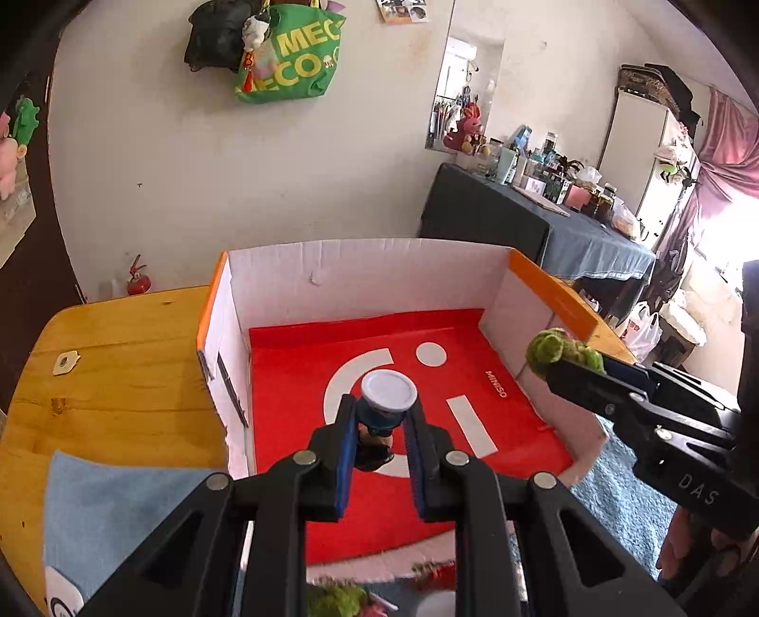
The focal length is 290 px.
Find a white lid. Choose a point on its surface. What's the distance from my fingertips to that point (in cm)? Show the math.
Where the fingertips would meet: pixel (380, 405), depth ~ 13.1 cm
White lid: pixel (388, 390), depth ~ 10.6 cm
Ahead = object depth - fingertip depth = 10.6 - 13.1 = -2.5 cm
Right of the fingertips ~ 0.3 cm
Down from the fingertips ~ -1.2 cm
Distance = sqrt(ahead**2 + right**2 + down**2) = sqrt((-2.5)**2 + 0.3**2 + (-1.2)**2) = 2.8 cm
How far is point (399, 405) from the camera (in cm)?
10.2
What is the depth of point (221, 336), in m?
0.169
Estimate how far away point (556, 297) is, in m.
0.229
